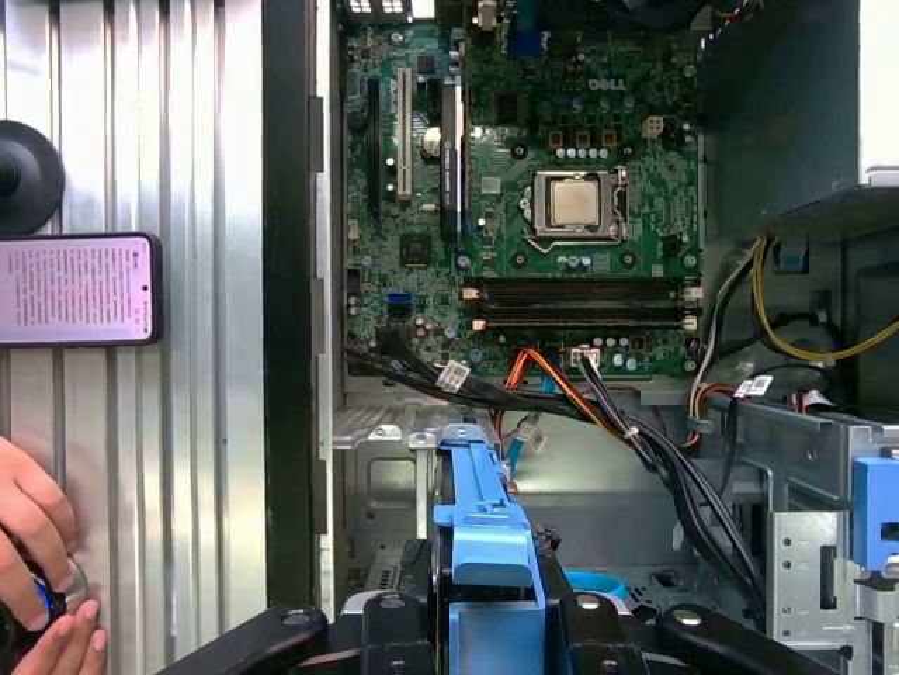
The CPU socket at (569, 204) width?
1.8 in
